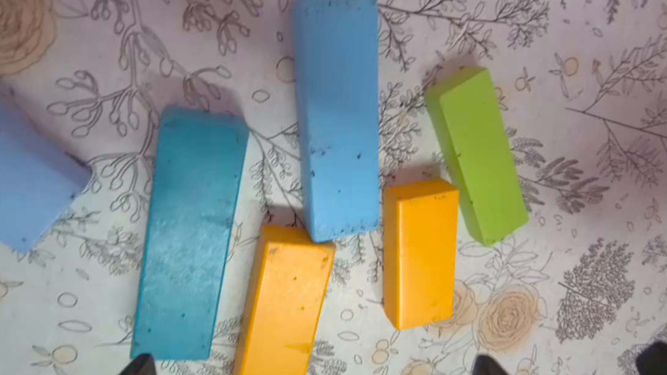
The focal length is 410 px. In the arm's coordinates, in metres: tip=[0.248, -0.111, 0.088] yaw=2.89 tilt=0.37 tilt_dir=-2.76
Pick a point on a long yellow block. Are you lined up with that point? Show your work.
Long yellow block: pixel (293, 263)
Spot straight below the gripper: (265, 234)
Offset right in the picture ≈ 0.010 m
Offset up in the picture ≈ -0.011 m
Picture right, in the arm's axes = (cos(yaw), sin(yaw)) = (cos(2.89), sin(2.89)) = (-0.969, 0.249)
Picture up, in the arm's axes = (-sin(yaw), cos(yaw)) = (-0.249, -0.969)
Move = offset right · picture right + offset up · picture up = 0.010 · (-0.969, 0.249) + (-0.011) · (-0.249, -0.969) = (-0.007, 0.013) m
New position = tip + move = (0.248, -0.111) + (-0.007, 0.013) = (0.241, -0.098) m
Length of the move = √((-0.007)² + 0.013²) = 0.015 m
Lined up (within 0.02 m)? 0.015 < 0.02, so yes
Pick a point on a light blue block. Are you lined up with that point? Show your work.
Light blue block: pixel (334, 20)
Spot straight below the gripper: (265, 234)
Offset right in the picture ≈ 0.025 m
Offset up in the picture ≈ 0.075 m
Picture right, in the arm's axes = (cos(yaw), sin(yaw)) = (cos(2.89), sin(2.89)) = (-0.969, 0.249)
Picture up, in the arm's axes = (-sin(yaw), cos(yaw)) = (-0.249, -0.969)
Move = offset right · picture right + offset up · picture up = 0.025 · (-0.969, 0.249) + 0.075 · (-0.249, -0.969) = (-0.043, -0.066) m
New position = tip + move = (0.248, -0.111) + (-0.043, -0.066) = (0.205, -0.177) m
Length of the move = √((-0.043)² + (-0.066)²) = 0.079 m
Lined up (within 0.02 m)? 0.079 ≥ 0.02, so no
